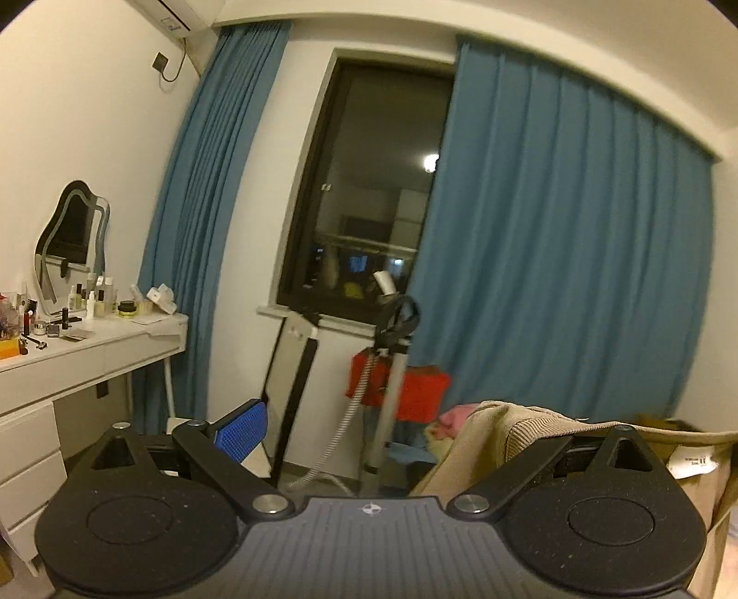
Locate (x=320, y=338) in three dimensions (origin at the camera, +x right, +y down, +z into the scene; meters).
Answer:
(-0.234, 0.084, 1.582)

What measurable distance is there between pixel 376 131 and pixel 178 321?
1329 mm

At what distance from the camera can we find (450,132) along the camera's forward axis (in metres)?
1.325

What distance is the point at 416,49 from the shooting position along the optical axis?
136.9 cm

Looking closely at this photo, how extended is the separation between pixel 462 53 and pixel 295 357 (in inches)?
62.24

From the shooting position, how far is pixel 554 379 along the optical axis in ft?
4.708

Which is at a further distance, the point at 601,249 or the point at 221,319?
the point at 221,319

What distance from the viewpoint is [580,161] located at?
1300mm

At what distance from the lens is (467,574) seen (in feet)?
0.140

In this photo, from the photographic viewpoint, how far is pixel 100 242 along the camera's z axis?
113.9 cm

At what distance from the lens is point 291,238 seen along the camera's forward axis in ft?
5.412

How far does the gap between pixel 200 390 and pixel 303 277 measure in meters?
0.780

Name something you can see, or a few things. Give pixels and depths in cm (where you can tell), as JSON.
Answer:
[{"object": "garment steamer stand", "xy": [396, 369], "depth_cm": 97.3}, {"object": "white label", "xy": [692, 461]}, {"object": "white dressing table", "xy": [83, 350], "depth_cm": 84.3}]

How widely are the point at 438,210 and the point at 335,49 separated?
108.9 centimetres

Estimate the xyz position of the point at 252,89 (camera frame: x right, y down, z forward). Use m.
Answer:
(-0.603, -1.170, 1.388)

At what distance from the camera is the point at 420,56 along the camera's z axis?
4.510ft
